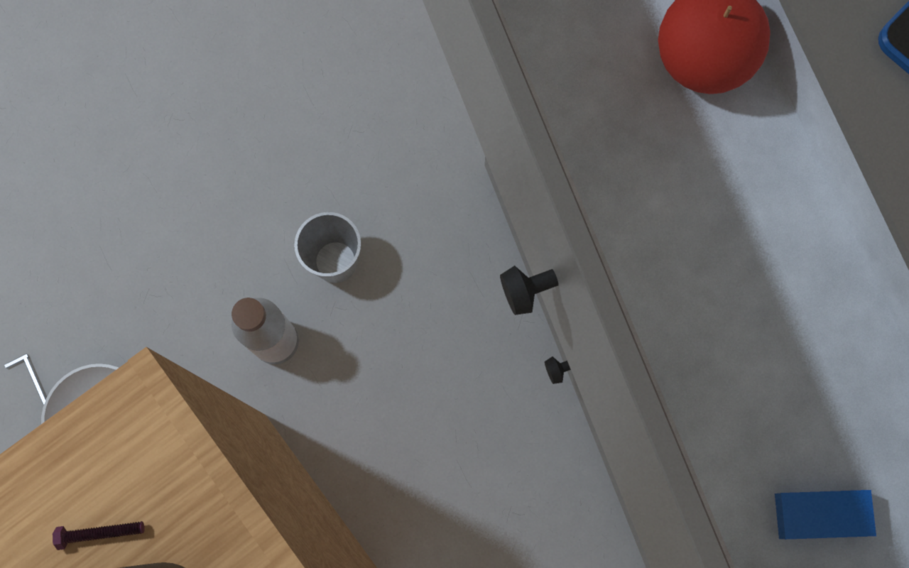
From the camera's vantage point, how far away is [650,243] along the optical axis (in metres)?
0.67

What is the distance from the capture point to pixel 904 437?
25.50 inches

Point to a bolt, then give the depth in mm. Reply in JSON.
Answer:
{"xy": [94, 533], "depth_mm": 672}

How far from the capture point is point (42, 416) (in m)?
1.12

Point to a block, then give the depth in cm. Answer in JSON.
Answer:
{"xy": [825, 514], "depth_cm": 62.5}

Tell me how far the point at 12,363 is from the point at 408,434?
1.405ft

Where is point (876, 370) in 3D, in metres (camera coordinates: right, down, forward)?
(0.256, 0.052, 0.656)

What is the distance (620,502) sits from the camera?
1.11 m

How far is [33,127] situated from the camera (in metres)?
1.21

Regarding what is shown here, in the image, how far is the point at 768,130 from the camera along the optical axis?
0.69 metres

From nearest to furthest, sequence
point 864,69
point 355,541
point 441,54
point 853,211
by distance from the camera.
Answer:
point 864,69 → point 853,211 → point 355,541 → point 441,54

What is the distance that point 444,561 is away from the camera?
3.640 feet

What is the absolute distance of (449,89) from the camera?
1222 millimetres

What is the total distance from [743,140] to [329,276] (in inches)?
20.57

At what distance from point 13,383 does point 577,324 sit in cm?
78.8

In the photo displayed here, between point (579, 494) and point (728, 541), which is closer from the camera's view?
point (728, 541)

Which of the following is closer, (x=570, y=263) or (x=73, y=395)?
(x=570, y=263)

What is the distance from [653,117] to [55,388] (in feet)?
2.38

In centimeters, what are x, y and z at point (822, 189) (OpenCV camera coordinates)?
(23.1, -5.9, 68.1)
